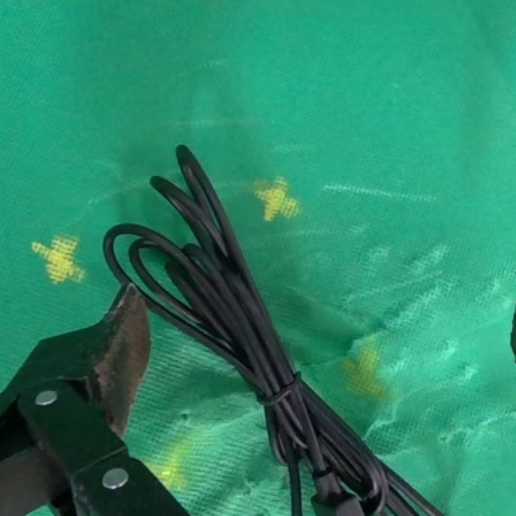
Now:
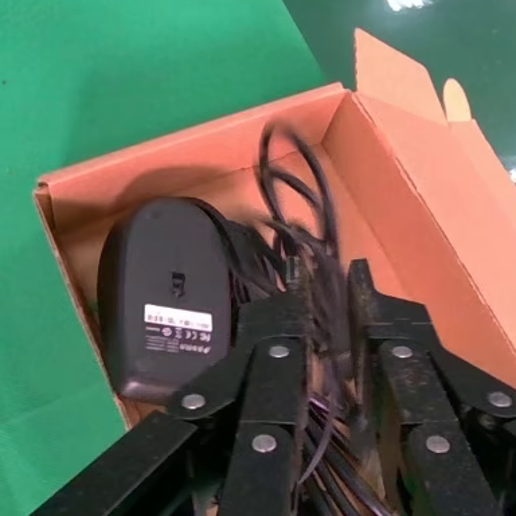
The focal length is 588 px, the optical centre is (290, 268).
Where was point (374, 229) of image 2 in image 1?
out of view
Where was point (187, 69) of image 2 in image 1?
out of view
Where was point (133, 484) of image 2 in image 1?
on the gripper
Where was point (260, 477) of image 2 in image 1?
on the gripper
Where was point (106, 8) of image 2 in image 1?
out of view
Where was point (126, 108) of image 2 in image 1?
out of view
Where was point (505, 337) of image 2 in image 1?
out of view
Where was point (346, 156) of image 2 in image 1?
out of view
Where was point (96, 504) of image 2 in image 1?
on the gripper
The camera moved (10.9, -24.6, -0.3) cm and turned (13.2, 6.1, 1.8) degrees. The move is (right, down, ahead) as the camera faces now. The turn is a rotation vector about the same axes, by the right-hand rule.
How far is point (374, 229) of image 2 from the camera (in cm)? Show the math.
Match in image 1: out of view, so can't triangulate
Depth by eye ~ 35.4 cm
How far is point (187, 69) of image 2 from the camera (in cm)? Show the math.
Match in image 1: out of view, so can't triangulate
Depth by eye ~ 36.5 cm
